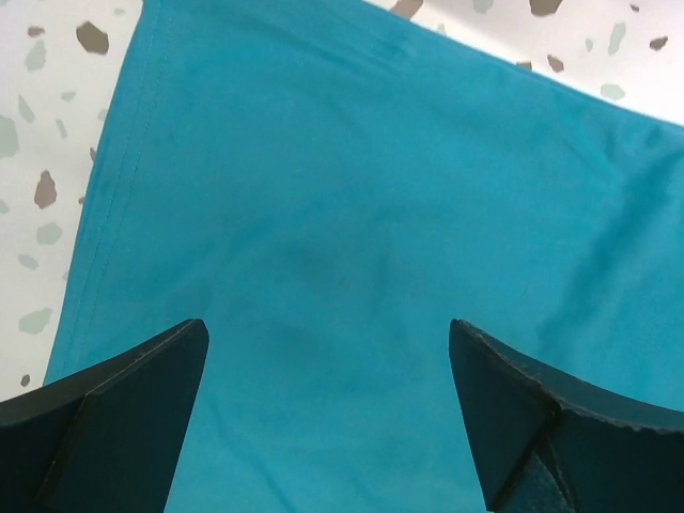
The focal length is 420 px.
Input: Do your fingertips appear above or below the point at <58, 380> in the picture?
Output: above
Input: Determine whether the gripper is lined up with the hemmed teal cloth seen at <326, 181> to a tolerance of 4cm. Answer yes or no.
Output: yes
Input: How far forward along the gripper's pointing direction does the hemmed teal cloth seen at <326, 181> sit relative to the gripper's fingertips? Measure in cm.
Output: 10.6
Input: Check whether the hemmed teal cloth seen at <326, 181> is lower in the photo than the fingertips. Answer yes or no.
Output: no
